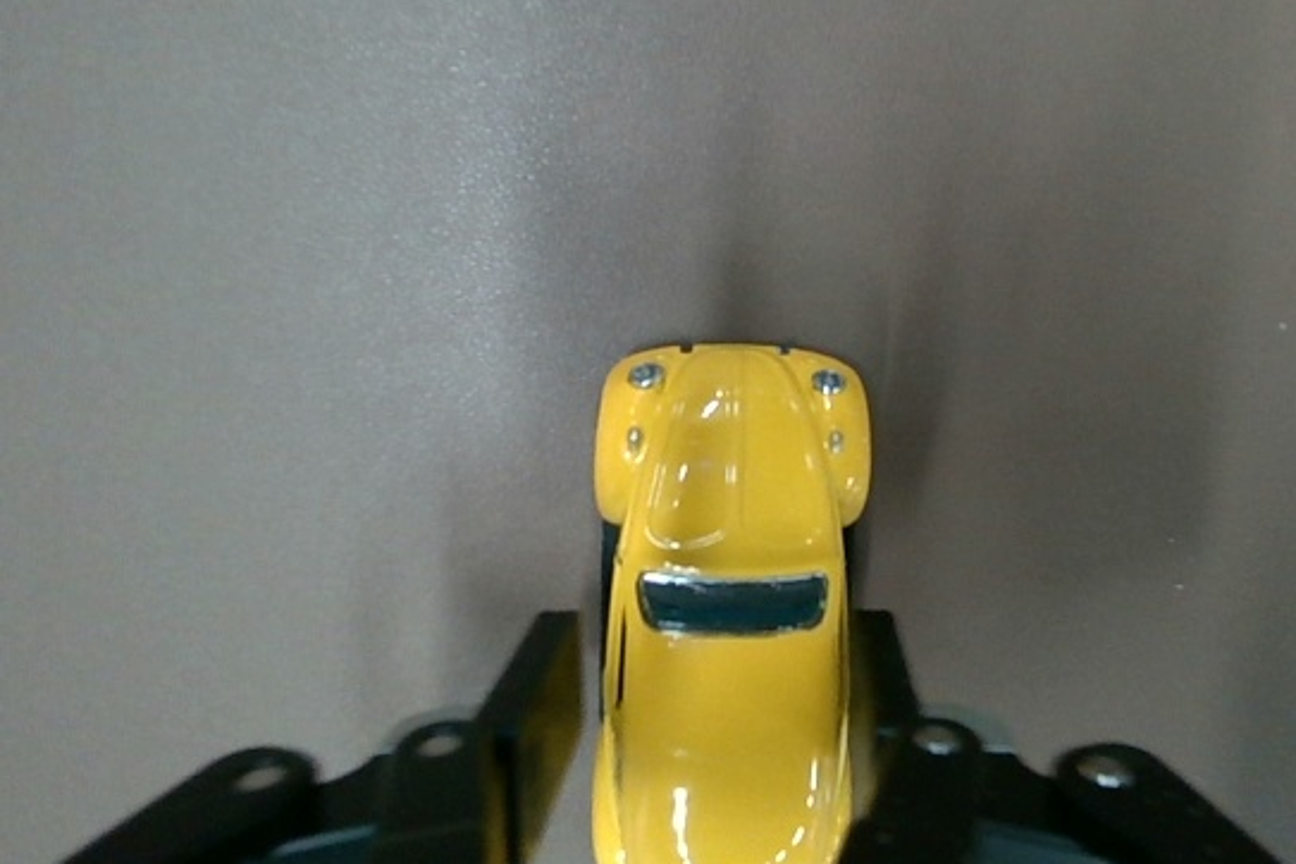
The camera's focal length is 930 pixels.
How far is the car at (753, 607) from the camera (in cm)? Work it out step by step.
Physical span ≈ 3.8 cm
Edges: (603, 606), (847, 608)
Span in the image = √((847 - 603)² + (608 - 606)²) = 244 px
Distance = focal length × physical span / span in the image = 930 × 3.8 / 244 = 14.5 cm
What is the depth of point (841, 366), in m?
0.162
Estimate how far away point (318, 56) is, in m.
0.161
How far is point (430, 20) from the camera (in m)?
0.162
